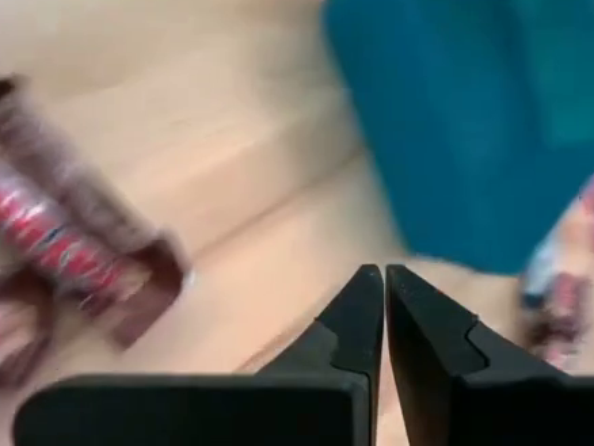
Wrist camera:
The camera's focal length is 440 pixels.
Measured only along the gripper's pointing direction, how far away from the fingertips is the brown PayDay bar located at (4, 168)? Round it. 0.04 m along the approach axis.
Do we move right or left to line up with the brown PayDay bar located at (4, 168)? The answer is left.
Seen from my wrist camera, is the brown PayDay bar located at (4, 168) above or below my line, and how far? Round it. A correction of 0.02 m up.
